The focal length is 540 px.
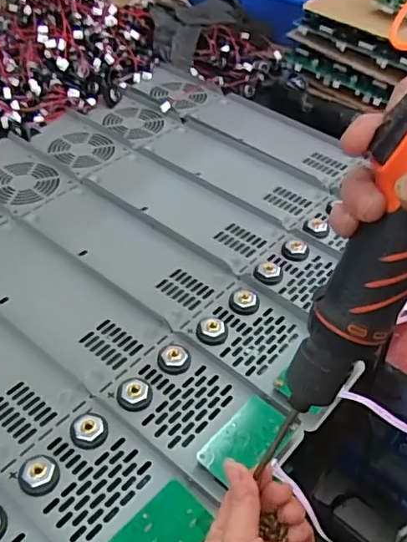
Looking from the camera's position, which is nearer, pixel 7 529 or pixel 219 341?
pixel 7 529

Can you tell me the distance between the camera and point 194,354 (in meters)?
0.493

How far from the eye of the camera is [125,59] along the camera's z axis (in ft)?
2.946

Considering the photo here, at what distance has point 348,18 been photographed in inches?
33.33

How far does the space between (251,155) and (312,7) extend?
0.980 feet

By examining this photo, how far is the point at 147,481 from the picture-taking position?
0.411 m

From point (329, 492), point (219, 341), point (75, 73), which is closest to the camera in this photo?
point (219, 341)

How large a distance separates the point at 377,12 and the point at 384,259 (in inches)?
29.84

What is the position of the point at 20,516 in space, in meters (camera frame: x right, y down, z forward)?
(-0.134, 0.180, 0.383)

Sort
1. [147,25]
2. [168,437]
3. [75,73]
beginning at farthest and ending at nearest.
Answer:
[147,25] → [75,73] → [168,437]

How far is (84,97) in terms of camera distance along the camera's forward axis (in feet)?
2.661

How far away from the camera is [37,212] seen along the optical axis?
0.635 meters

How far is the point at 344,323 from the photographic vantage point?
0.263 metres

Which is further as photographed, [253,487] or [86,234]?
[86,234]

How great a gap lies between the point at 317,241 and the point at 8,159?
1.359 ft

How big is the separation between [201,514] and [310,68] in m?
0.751

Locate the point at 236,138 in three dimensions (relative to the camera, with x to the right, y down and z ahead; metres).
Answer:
(0.046, -0.185, 0.764)

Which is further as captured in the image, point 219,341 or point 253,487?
point 219,341

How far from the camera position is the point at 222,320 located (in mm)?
530

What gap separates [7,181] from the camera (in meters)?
0.674

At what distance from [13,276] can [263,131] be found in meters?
0.418

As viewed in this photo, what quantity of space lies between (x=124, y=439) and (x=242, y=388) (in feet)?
0.369

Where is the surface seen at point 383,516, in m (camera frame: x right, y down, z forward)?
(0.340, 0.466, 1.005)
